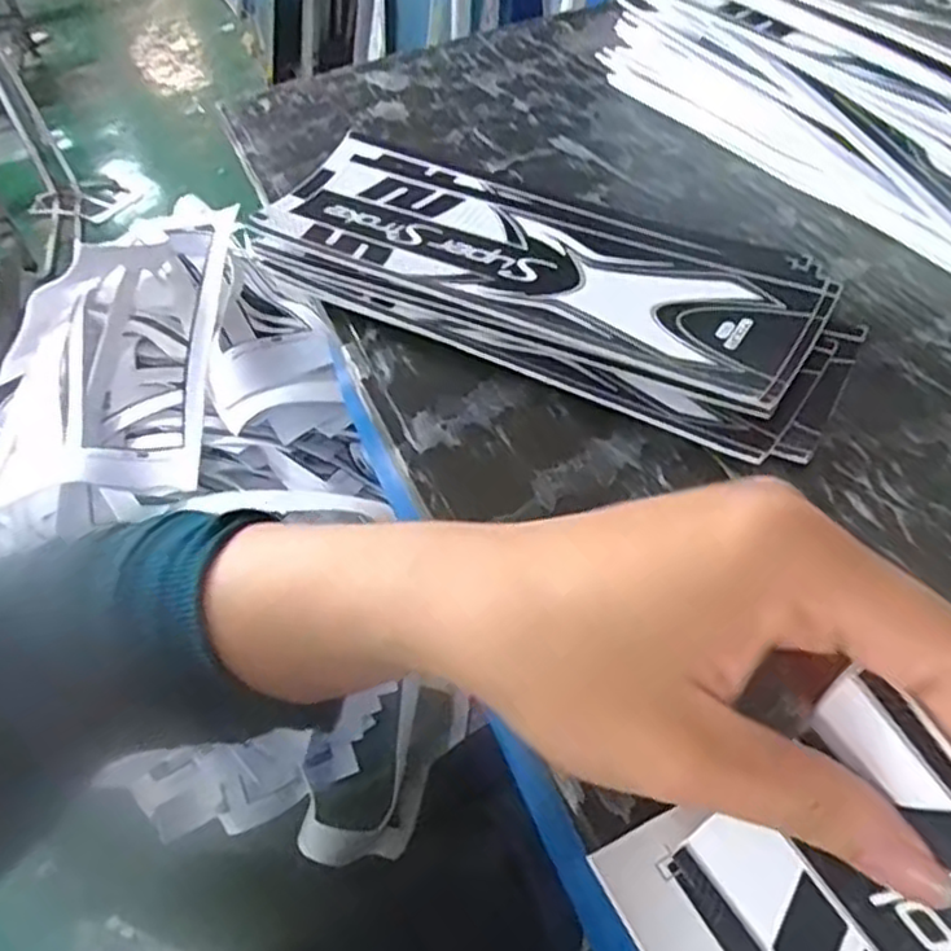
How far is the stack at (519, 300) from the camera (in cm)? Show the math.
Endpoints: (299, 182), (843, 390)
True size ≈ 27.9 cm
Size in pixels = √((843 − 299)² + (390 − 182)²) = 582 px
Focal length ≈ 820 px
Distance = focal length × true size ÷ size in pixels = 820 × 27.9 ÷ 582 = 39.3 cm
